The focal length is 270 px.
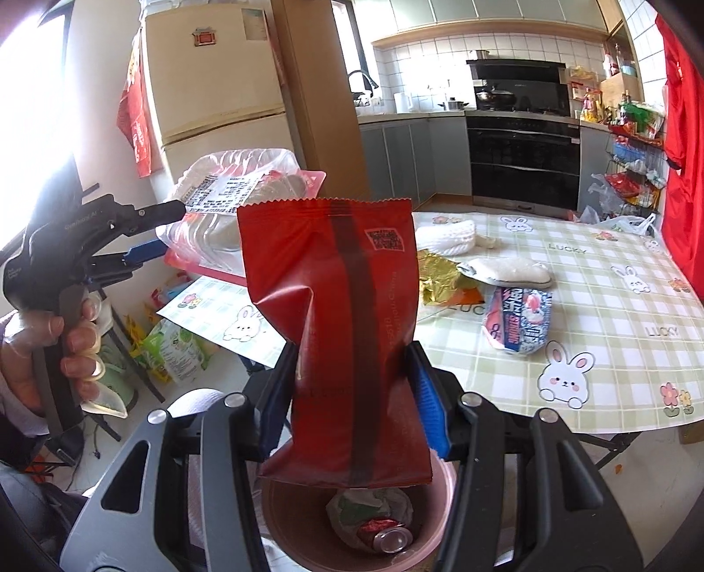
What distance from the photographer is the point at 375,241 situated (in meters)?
0.109

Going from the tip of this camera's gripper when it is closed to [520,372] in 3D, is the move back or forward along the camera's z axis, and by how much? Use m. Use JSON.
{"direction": "forward", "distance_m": 0.127}

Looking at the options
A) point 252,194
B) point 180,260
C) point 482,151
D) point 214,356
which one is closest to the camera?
point 252,194

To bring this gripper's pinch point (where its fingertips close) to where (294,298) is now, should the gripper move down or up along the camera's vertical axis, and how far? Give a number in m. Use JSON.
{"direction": "up", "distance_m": 0.030}

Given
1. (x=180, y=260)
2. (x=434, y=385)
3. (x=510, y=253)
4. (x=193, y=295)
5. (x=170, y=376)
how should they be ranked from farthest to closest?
(x=170, y=376) → (x=193, y=295) → (x=510, y=253) → (x=180, y=260) → (x=434, y=385)

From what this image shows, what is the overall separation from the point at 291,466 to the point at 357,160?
1.221 meters

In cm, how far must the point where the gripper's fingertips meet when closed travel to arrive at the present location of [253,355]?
29.0

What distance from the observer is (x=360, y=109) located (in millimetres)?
2116

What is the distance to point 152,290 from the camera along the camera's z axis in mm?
1107

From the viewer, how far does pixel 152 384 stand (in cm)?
85.2

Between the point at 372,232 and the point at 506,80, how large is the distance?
2591 millimetres

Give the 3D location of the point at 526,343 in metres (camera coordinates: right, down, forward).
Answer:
(0.202, 0.072, 0.264)

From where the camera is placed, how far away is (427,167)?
197.6 cm

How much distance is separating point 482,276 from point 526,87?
2.363 meters

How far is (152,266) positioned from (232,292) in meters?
0.944

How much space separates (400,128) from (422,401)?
1.813m

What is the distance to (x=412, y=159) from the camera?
175.9 cm

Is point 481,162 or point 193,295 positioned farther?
point 481,162

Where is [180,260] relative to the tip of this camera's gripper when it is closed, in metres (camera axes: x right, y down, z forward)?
(-0.163, -0.056, 0.087)

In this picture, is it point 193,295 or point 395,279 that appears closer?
point 395,279

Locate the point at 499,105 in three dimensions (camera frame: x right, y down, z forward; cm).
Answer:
(115.6, -139.2, 156.7)

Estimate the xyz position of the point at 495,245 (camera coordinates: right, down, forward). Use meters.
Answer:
(0.293, -0.075, 0.502)

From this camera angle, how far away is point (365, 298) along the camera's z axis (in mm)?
102

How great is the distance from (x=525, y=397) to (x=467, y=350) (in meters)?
0.097

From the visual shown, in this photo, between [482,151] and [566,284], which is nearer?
[566,284]

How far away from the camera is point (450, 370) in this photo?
11.29 inches

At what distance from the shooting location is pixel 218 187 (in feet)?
0.647
